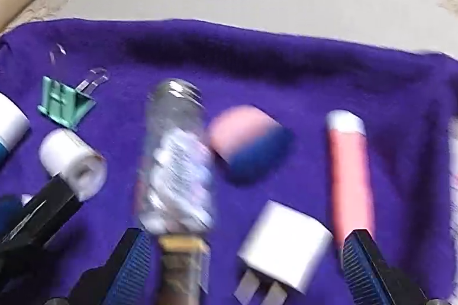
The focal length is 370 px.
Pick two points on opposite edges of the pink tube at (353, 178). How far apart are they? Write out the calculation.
True size ≈ 1.9 cm
Edge pixels: (331, 180), (369, 177)
Apparent size = √((369 − 331)² + (180 − 177)²) = 38 px
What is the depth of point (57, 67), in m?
0.254
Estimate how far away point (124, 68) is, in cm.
24.5
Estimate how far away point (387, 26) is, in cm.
25.2
